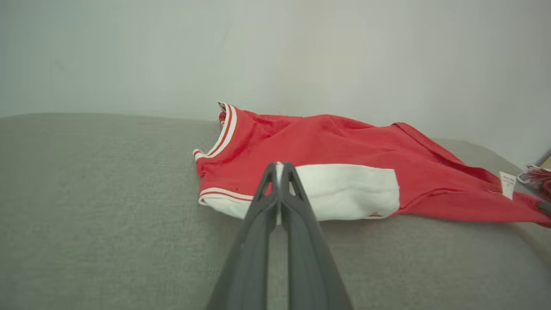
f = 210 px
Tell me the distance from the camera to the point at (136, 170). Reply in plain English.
The point at (136, 170) sits about 0.210m away.
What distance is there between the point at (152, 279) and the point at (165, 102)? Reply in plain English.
Around 0.402m, point to point.
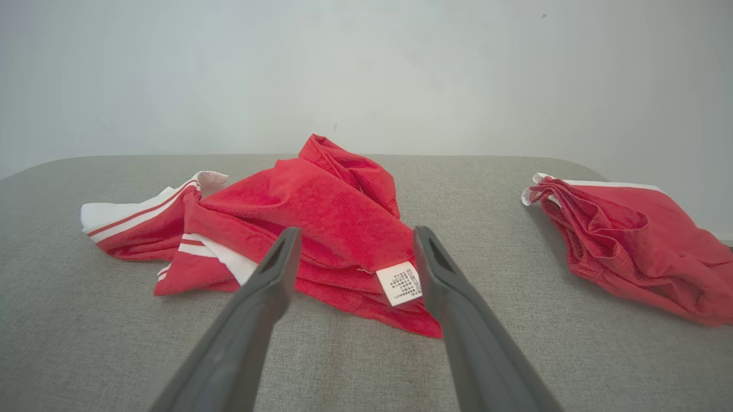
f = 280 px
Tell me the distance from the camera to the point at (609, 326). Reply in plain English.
The point at (609, 326) sits about 0.196m away.
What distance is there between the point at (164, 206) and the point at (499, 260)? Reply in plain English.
Around 0.301m, point to point.
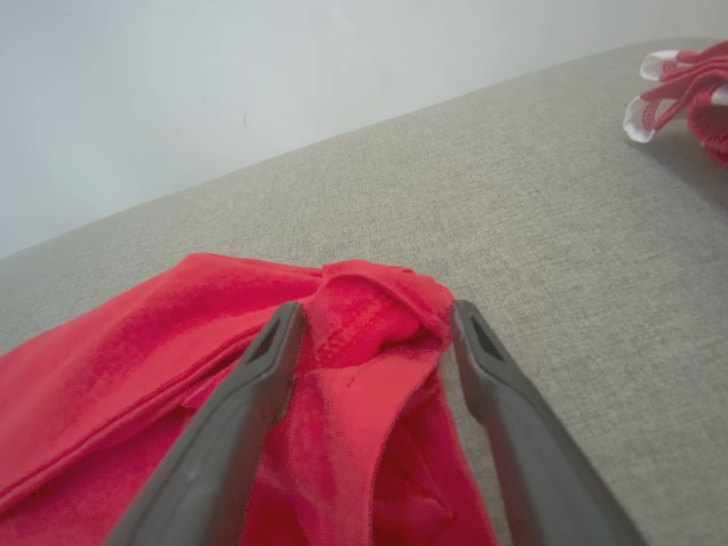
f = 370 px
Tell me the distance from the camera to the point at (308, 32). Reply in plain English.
The point at (308, 32) sits about 0.380m away.
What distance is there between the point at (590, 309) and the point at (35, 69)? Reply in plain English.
Around 0.550m, point to point.
